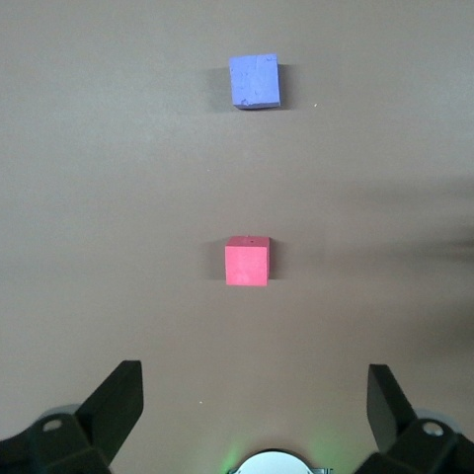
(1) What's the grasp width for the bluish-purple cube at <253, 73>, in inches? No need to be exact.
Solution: 2 in
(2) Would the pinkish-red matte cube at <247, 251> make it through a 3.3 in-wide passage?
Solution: yes
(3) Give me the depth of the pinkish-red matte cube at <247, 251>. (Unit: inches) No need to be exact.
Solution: 21 in
